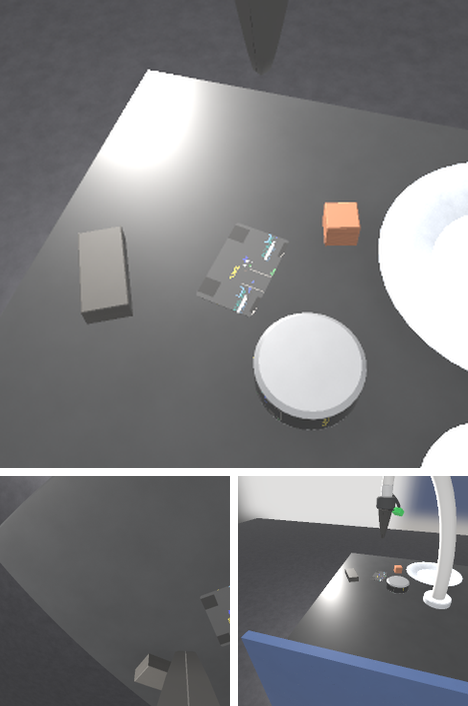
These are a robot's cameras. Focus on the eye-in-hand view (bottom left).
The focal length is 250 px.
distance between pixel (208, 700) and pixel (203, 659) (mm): 237
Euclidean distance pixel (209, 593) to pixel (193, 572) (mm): 31
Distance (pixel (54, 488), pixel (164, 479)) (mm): 100
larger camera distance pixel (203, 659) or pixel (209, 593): pixel (203, 659)
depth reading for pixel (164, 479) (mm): 196
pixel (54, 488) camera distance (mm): 217
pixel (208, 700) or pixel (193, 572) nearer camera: pixel (208, 700)
